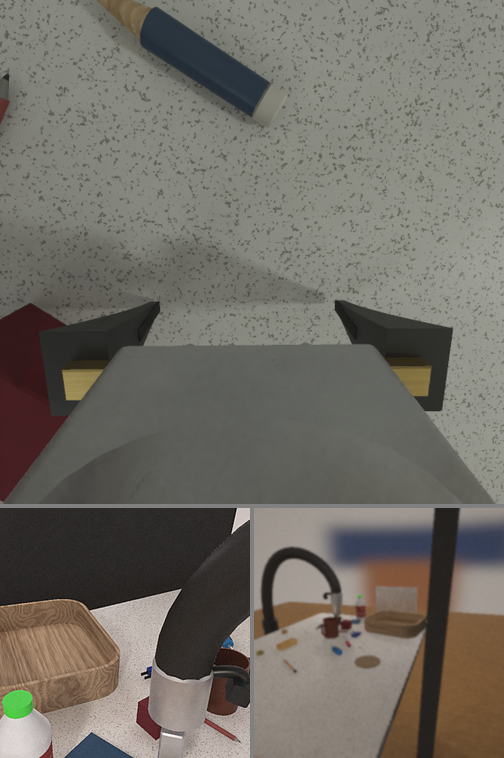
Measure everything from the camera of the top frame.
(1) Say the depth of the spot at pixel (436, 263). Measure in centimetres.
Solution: 16.7 centimetres
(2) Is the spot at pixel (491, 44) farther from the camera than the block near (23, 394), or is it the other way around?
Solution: the spot at pixel (491, 44)
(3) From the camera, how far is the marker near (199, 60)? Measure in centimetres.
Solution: 13.0 centimetres
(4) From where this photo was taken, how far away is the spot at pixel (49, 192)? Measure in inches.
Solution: 5.9 inches
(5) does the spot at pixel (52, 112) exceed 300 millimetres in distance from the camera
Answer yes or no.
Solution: no
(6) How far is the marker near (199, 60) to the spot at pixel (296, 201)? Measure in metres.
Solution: 0.072 metres
